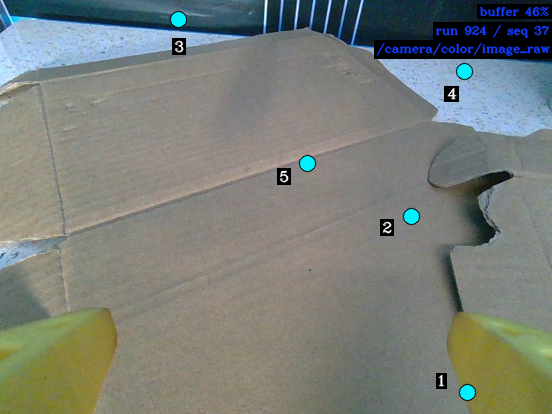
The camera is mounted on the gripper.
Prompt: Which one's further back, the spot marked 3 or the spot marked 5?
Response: The spot marked 3

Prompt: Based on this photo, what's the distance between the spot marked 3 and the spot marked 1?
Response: Around 44 cm

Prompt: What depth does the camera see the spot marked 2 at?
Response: Around 20 cm

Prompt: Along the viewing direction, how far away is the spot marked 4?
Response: Around 37 cm

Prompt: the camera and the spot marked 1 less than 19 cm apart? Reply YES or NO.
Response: YES

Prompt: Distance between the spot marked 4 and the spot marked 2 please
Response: Around 26 cm

